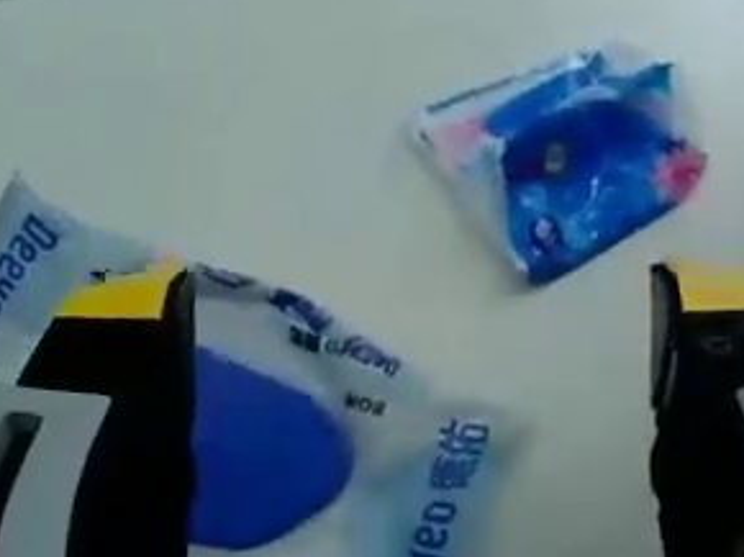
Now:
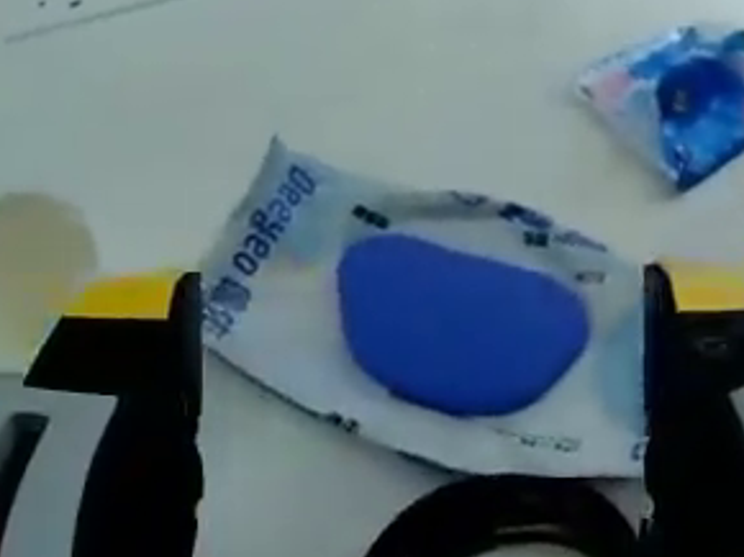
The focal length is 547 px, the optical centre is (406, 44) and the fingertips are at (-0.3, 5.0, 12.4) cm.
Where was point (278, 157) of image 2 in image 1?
[12, 205]
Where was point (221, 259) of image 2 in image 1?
out of view
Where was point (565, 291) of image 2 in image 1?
[326, 419]
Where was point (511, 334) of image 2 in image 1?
[252, 459]
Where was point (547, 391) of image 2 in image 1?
[280, 536]
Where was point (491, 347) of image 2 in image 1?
[228, 468]
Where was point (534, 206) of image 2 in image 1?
[314, 298]
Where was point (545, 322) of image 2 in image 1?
[294, 452]
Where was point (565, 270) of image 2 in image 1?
[333, 391]
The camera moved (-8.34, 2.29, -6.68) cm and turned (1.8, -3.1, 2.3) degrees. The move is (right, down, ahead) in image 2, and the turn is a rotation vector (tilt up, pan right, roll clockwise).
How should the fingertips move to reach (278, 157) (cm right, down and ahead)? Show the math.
Same point in image 1: (12, 205)
Lens distortion: too large to triangulate
Depth: about 24.0 cm
Right of the camera: about -5.8 cm
Down from the camera: about 5.2 cm
From the fingertips = (right, down, depth) - fingertips = (-5.8, 5.2, 24.0) - (-0.3, 5.0, 12.4) = (-5.5, 0.2, 11.6) cm
Between the fingers? no
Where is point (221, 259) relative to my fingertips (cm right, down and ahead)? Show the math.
Same point in image 1: out of view, so can't triangulate
Depth: about 20.5 cm
Right of the camera: about -7.7 cm
Down from the camera: about 8.9 cm
From the fingertips = (right, down, depth) - fingertips = (-7.7, 8.9, 20.5) - (-0.3, 5.0, 12.4) = (-7.4, 3.9, 8.1) cm
Between the fingers? no
